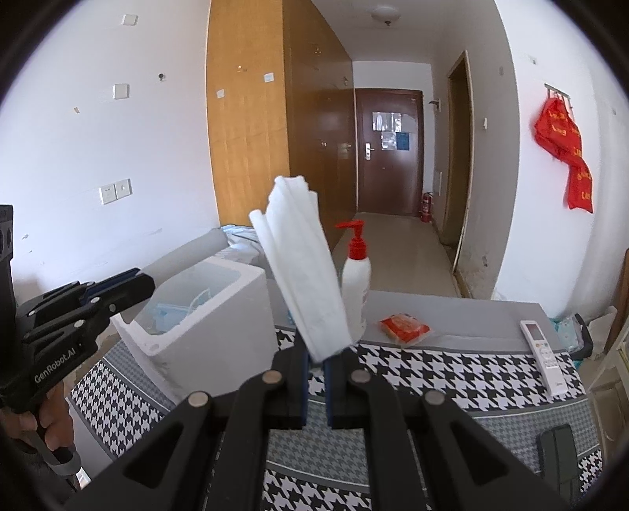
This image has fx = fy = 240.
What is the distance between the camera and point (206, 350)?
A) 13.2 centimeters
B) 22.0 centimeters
B)
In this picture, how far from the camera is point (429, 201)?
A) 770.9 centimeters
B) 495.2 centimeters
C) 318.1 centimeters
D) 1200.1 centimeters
C)
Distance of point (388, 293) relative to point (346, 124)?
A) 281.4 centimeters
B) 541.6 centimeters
A)
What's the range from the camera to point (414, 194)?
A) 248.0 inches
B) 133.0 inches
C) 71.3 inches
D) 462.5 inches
B)
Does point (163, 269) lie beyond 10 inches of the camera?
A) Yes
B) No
B)
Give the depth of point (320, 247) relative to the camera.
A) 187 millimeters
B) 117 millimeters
B)
